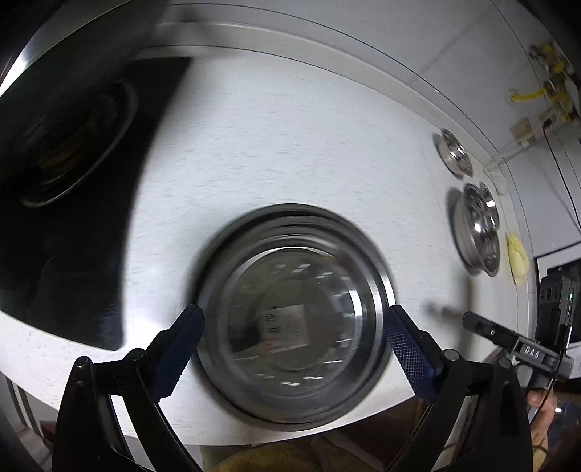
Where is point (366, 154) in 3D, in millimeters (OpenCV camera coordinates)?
(100, -119, 266)

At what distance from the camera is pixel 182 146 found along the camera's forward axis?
0.180 metres

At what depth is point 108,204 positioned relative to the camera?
140 mm

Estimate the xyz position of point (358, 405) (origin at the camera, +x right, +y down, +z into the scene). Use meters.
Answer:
(0.070, 0.167, 0.180)

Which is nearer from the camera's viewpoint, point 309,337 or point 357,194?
point 309,337

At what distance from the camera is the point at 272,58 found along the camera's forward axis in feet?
0.852

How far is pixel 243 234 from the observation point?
6.68 inches

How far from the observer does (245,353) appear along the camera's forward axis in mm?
160

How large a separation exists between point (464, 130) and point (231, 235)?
0.682m

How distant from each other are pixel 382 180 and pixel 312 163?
0.101 m

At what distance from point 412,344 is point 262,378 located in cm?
13.3

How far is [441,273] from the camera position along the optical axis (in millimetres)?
271

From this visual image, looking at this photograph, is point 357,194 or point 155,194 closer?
point 155,194

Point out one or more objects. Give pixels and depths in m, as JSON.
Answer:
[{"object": "counter", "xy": [290, 127], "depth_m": 0.231}]

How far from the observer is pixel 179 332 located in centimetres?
7.9

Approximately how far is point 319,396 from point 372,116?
0.384 m

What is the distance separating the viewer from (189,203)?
172mm

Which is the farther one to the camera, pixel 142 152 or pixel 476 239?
pixel 476 239
